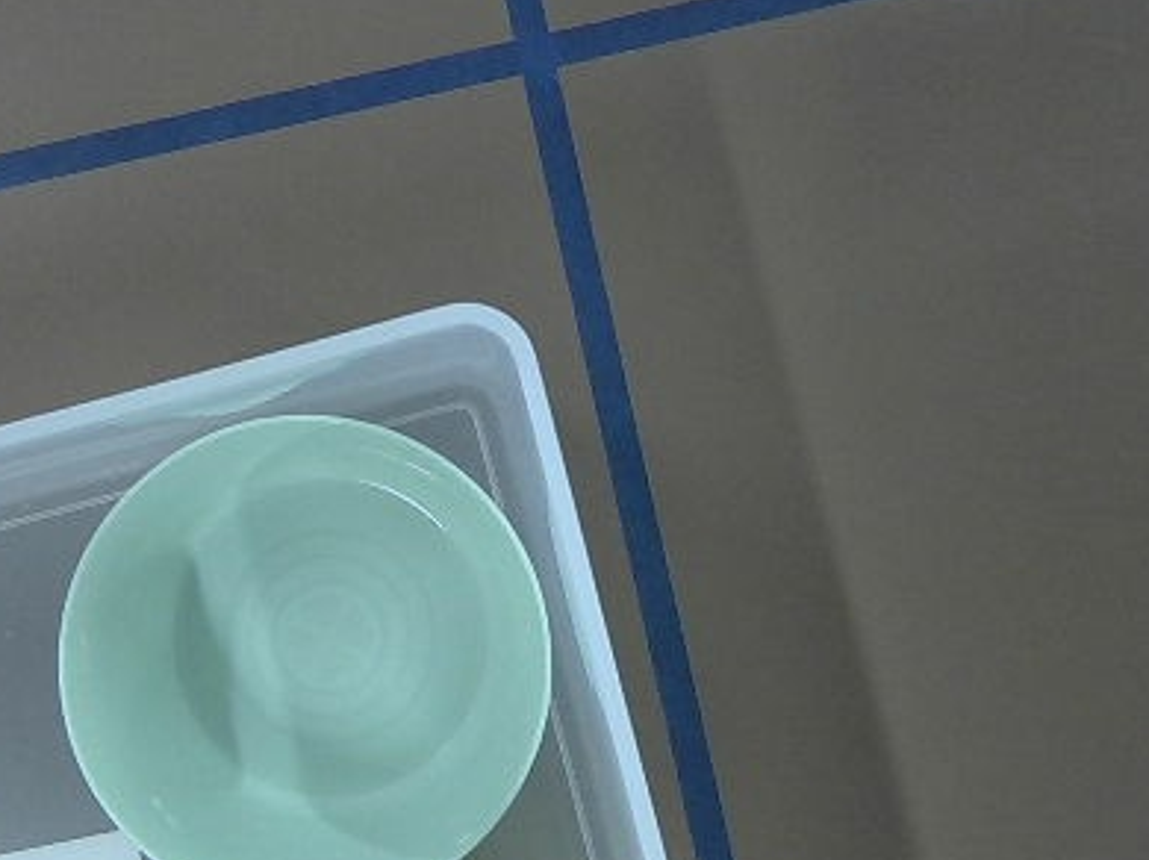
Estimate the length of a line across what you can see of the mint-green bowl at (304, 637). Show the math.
Real span ≈ 12.1 cm
Opposite edges: (60, 664), (549, 664)
Span in pixels = 549 - 60 = 489 px
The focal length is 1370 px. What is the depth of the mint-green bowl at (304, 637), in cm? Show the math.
Depth = focal length · real span / span in pixels = 1370 · 12.1 / 489 = 33.9 cm
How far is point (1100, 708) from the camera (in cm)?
37.0
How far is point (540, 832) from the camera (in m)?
0.373
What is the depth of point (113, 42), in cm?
38.2
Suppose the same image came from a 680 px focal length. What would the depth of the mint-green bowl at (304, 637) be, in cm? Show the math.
Depth = focal length · real span / span in pixels = 680 · 12.1 / 489 = 16.8 cm
